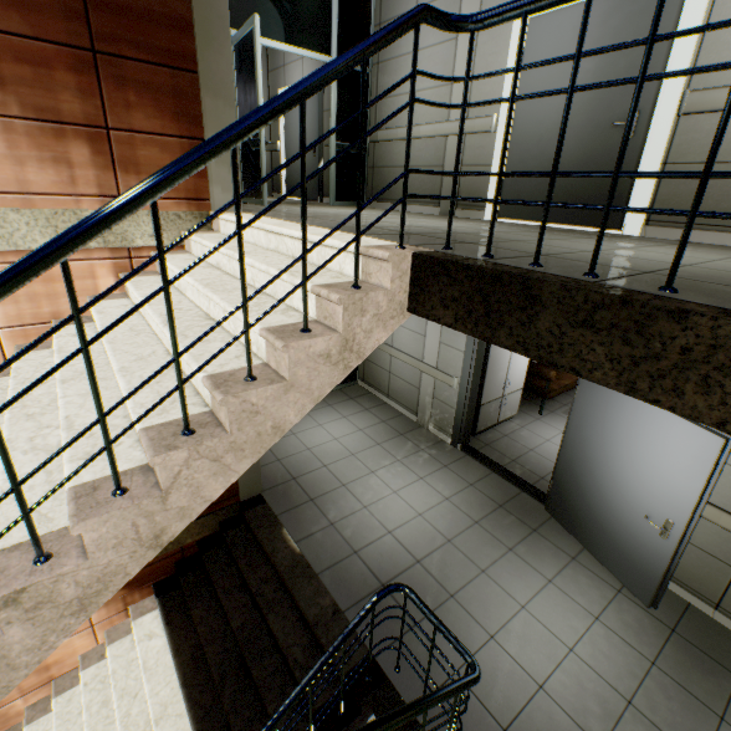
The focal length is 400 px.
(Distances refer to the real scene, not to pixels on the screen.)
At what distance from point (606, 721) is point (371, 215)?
5126 millimetres

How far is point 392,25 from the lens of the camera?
5.05ft

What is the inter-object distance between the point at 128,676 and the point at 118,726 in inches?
17.2

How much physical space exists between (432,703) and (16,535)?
2.10m

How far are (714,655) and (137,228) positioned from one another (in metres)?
6.46

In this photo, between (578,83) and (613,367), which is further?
(578,83)

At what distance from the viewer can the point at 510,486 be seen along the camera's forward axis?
5.64 metres

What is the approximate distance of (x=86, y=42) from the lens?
115 inches

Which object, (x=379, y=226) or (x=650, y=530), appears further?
(x=650, y=530)

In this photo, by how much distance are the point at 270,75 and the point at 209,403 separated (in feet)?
31.8

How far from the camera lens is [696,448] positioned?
3380 millimetres

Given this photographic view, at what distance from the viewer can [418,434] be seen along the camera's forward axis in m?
6.76

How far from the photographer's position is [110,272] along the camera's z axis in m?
3.51

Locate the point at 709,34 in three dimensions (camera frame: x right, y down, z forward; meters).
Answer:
(2.79, -2.68, 3.08)

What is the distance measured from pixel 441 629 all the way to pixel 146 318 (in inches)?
121

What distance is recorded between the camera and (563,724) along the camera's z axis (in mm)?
3131

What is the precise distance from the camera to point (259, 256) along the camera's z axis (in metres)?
2.60

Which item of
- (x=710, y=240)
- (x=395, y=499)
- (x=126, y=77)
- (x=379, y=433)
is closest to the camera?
(x=126, y=77)

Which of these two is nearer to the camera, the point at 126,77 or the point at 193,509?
the point at 193,509

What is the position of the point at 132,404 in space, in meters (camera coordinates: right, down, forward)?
(-1.06, 0.18, 1.85)

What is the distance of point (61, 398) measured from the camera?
2226 millimetres

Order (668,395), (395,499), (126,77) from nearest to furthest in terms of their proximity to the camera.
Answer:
(668,395), (126,77), (395,499)

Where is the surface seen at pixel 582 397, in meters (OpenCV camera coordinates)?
(2.47, 0.36, 4.44)
